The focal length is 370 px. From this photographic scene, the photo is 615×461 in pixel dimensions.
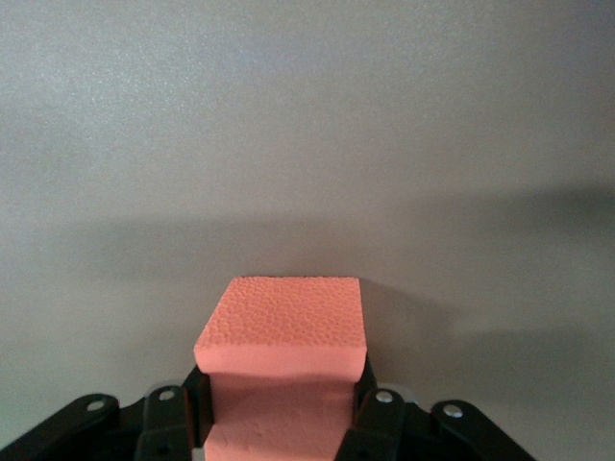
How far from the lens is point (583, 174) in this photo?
0.152 metres

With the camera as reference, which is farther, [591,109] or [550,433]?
[550,433]

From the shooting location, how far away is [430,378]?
18.0cm

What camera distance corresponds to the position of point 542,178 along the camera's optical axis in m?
0.154

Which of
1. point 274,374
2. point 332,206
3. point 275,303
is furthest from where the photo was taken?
point 332,206

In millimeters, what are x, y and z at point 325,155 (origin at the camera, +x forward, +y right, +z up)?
(160, 6, 34)

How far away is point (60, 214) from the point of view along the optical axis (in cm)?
18.1

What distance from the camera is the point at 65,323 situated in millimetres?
196

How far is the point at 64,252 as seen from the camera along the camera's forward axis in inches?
7.31

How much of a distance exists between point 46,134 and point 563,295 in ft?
0.810

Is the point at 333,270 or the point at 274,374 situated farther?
the point at 333,270

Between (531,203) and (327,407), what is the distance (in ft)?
0.386

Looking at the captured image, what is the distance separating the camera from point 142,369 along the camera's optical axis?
0.197 metres

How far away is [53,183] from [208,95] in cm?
8.9

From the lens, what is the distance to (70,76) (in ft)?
0.537

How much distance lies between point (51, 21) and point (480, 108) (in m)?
0.185

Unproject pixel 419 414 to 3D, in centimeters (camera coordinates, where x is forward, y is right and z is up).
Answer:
(11.4, 3.4, -5.6)

